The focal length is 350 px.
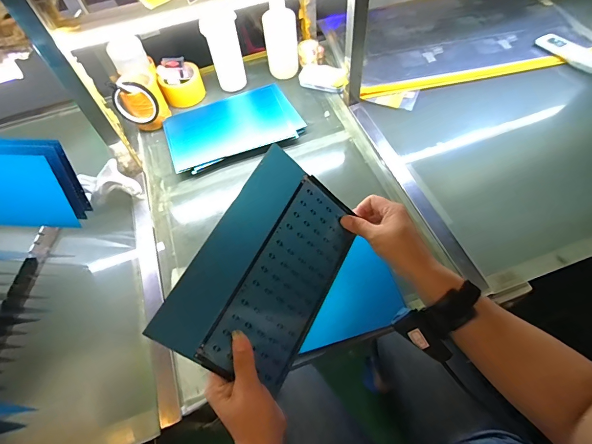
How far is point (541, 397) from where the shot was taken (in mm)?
338

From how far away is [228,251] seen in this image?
1.268 ft

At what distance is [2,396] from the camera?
0.489 metres

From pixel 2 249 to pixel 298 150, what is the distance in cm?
61.1

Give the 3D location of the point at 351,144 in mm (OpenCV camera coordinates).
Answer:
(119, -166, 745)

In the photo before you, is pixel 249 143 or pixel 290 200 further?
pixel 249 143

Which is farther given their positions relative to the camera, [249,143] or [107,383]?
[249,143]

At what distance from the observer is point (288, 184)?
0.434m

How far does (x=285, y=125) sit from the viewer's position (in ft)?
2.513

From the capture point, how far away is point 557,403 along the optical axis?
0.331m

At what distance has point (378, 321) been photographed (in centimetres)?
55.7

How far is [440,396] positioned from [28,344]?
65.3 cm

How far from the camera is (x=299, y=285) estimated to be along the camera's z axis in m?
0.427

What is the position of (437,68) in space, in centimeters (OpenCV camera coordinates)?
(36.3, -39.3, 88.6)

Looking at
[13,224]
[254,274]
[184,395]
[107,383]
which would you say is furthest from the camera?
[13,224]

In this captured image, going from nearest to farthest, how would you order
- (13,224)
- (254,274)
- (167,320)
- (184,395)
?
(167,320) < (254,274) < (184,395) < (13,224)

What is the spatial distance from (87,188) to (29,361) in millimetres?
325

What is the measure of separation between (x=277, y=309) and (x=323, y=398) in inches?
12.65

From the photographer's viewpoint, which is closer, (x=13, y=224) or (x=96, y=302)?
(x=96, y=302)

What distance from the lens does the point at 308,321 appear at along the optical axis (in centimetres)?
43.9

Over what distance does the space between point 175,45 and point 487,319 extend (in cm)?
79.9

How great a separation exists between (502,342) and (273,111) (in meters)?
0.646

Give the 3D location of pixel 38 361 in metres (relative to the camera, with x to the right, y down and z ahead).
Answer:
(-0.395, 0.214, 0.531)
